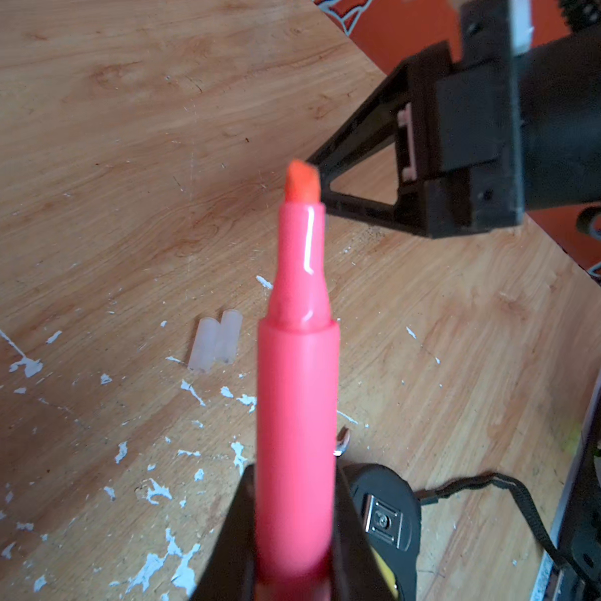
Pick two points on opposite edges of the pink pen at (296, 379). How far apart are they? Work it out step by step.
Physical size ≈ 1.4 cm
Edges: (258, 379), (337, 380)
Apparent size = √((337 − 258)² + (380 − 379)²) = 79 px
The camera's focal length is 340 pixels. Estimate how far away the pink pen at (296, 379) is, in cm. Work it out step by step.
Depth = focal length × physical size ÷ apparent size = 340 × 1.4 ÷ 79 = 6.0 cm
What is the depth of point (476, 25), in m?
0.104
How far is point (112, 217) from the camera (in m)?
0.273
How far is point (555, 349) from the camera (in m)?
0.369
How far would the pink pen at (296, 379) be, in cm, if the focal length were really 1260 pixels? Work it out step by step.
Depth = focal length × physical size ÷ apparent size = 1260 × 1.4 ÷ 79 = 22.3 cm
